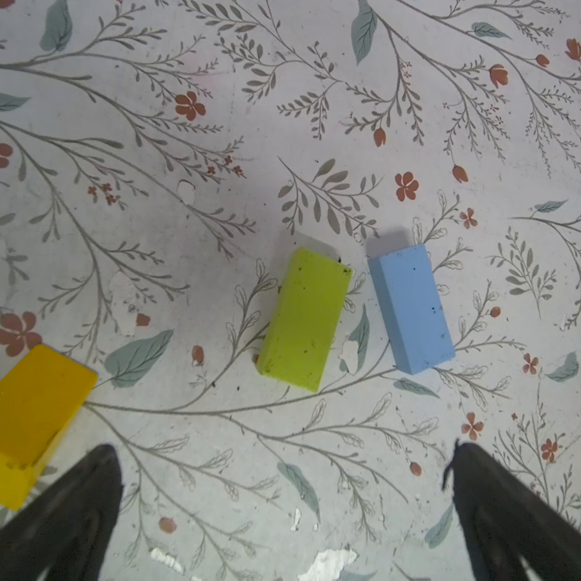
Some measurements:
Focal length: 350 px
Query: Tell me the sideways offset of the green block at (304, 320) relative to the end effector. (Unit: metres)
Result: 0.008 to the right
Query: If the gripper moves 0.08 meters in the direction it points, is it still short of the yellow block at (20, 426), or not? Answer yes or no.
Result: no
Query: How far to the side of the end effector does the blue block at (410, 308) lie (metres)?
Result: 0.065 to the right
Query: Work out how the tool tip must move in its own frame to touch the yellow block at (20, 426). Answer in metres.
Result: 0.100 to the left, then 0.023 down, then 0.033 forward
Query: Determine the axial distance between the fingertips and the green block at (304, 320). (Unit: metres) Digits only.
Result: 0.080
